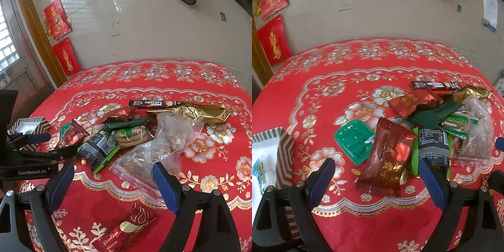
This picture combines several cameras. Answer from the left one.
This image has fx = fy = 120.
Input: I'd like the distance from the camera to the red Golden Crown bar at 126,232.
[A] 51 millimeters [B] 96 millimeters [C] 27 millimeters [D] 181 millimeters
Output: [B] 96 millimeters
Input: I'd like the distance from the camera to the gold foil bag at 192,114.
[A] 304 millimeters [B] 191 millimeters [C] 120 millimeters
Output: [B] 191 millimeters
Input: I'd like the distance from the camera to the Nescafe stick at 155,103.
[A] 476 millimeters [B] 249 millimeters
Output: [B] 249 millimeters
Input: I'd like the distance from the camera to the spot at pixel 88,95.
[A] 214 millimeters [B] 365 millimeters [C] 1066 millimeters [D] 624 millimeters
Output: [B] 365 millimeters
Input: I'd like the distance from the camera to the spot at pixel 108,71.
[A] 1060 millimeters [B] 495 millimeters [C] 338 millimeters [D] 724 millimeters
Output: [B] 495 millimeters
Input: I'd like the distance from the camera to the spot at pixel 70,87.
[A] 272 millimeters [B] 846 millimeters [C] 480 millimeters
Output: [C] 480 millimeters
